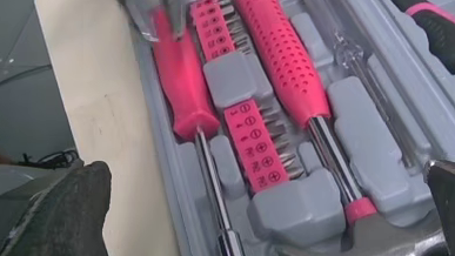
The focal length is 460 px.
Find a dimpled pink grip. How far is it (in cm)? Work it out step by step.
Pixel: (293, 74)
Edge pixels: (261, 59), (300, 41)
Apparent size = √((300 - 261)² + (59 - 41)²) = 43 px
Physical size ≈ 2.1 cm
Depth = focal length · physical size / apparent size = 460 · 2.1 / 43 = 22.5 cm
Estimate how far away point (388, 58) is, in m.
0.207
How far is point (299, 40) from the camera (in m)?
0.232
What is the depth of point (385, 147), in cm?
19.1
